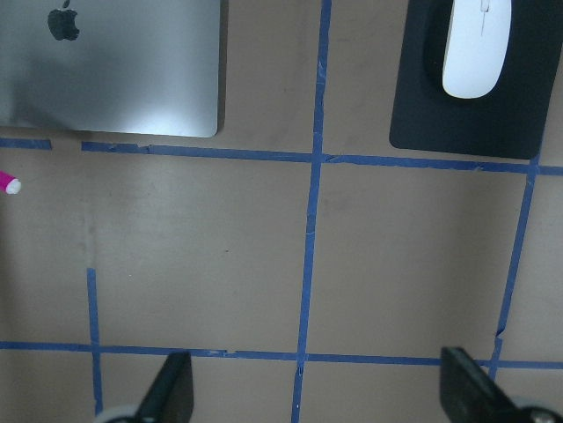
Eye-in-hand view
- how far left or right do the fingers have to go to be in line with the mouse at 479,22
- 175 millimetres right
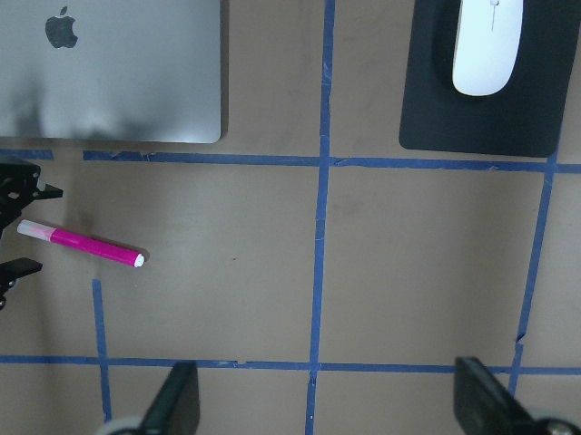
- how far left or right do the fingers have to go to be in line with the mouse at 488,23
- 168 millimetres right
